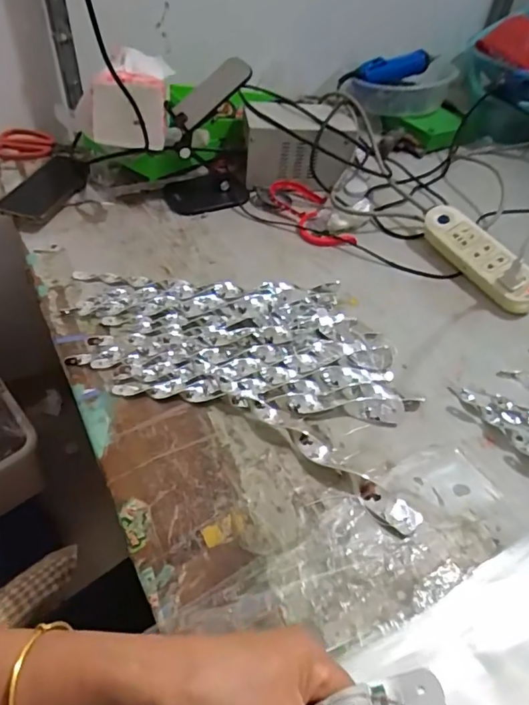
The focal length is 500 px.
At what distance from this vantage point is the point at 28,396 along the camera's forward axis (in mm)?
1265

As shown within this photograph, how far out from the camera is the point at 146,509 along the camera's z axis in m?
0.442

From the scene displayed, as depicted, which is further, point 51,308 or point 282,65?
point 282,65

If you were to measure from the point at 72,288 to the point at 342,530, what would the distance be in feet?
1.408

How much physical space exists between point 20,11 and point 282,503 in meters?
0.725

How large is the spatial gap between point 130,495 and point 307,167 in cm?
55.4

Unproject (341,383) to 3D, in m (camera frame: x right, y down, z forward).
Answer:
(0.081, 0.032, 0.524)

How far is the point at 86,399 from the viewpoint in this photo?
1.691 feet

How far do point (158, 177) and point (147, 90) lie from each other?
14.0 centimetres

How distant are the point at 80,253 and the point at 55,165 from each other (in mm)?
168

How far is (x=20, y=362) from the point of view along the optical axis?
115.5 centimetres

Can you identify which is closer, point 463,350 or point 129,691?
point 129,691

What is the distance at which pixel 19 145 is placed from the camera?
0.787 m

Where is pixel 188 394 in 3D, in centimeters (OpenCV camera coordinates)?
(-7.8, 4.3, 51.4)

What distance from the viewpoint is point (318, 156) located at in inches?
28.83

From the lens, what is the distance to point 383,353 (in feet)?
1.856

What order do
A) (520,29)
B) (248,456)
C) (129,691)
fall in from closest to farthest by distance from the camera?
(129,691) < (248,456) < (520,29)

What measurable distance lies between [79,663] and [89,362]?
1.131ft

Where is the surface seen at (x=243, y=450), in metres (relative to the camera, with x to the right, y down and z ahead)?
(-0.020, 0.095, 0.486)

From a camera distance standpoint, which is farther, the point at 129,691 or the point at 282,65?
the point at 282,65

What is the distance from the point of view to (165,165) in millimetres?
712

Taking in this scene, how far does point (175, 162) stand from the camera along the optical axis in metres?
0.703

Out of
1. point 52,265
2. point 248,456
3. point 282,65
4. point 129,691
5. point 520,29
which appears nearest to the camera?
point 129,691
